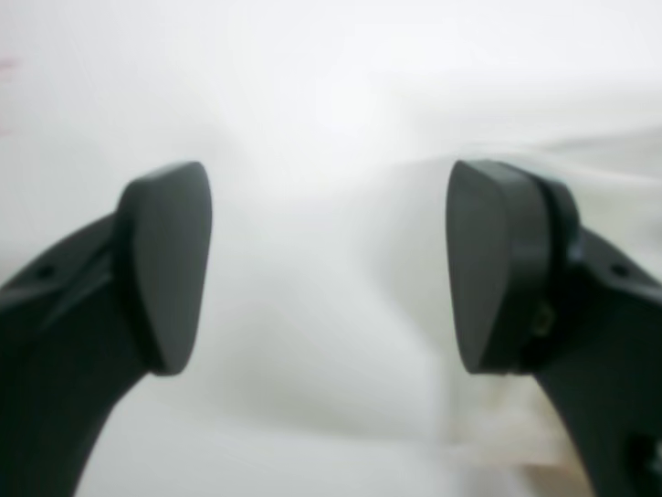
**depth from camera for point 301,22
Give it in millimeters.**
256 mm.

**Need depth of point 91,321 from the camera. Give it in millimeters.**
78 mm.

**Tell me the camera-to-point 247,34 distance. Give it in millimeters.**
257 mm.

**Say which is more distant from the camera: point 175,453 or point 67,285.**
Point 175,453.

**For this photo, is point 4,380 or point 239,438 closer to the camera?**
Point 4,380.

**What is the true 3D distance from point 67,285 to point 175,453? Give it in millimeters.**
188 mm.

